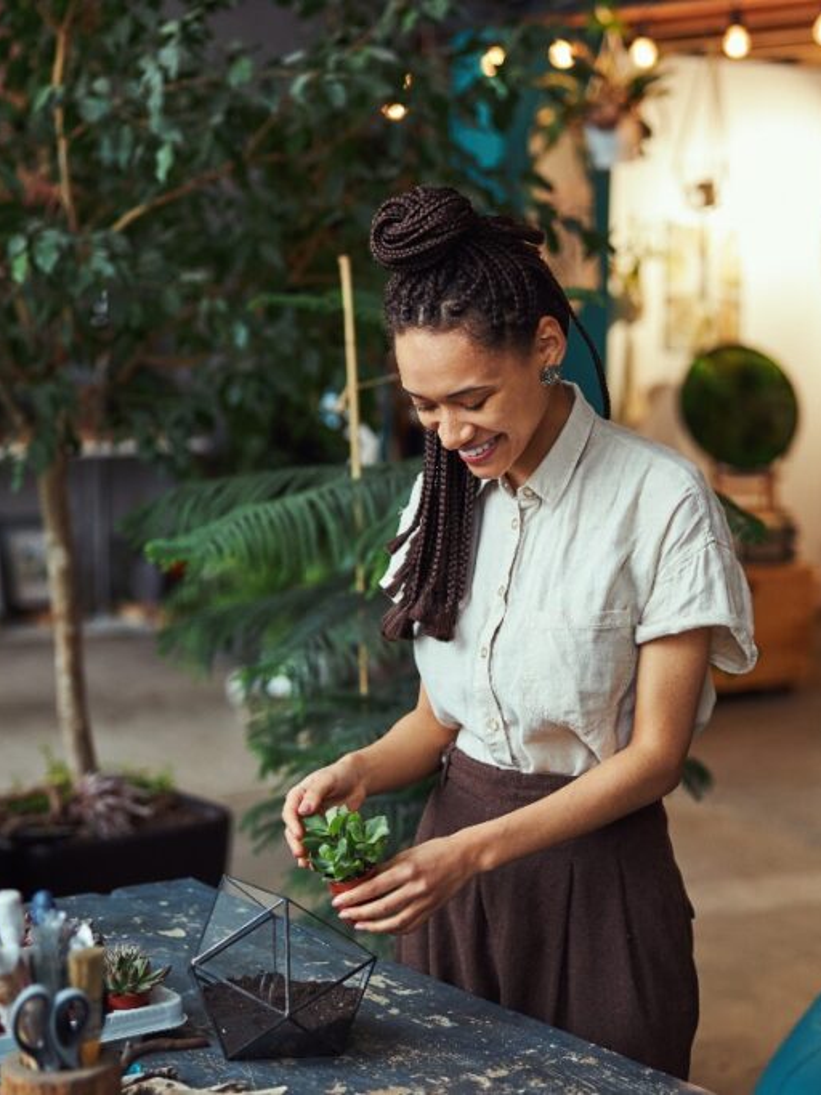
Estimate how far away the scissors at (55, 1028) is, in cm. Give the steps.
Opposite edges: (40, 984), (40, 1071)
True span across the line of sight ≈ 7.1 cm
Apparent span = 1071 - 984 = 87 px
Focal length ≈ 1930 px
Depth = focal length · true span / apparent span = 1930 · 7.1 / 87 = 157.5 cm
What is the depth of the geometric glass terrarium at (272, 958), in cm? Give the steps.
Opposite edges: (191, 957), (355, 1019)
True span across the line of sight ≈ 17.9 cm
Apparent span = √((355 - 191)² + (1019 - 957)²) = 175 px
Depth = focal length · true span / apparent span = 1930 · 17.9 / 175 = 197.4 cm
